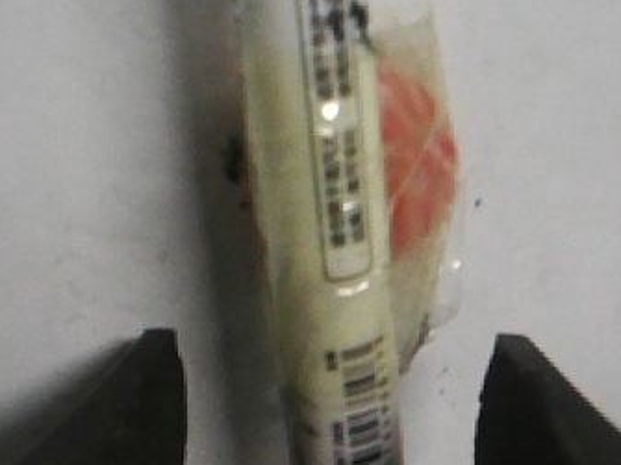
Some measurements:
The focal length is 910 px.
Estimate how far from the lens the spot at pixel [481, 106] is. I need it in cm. 13.0 centimeters
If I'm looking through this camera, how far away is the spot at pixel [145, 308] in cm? 12.7 centimeters
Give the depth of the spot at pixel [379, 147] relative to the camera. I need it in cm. 10.5 centimeters
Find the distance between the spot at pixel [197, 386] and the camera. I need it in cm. 13.4 centimeters
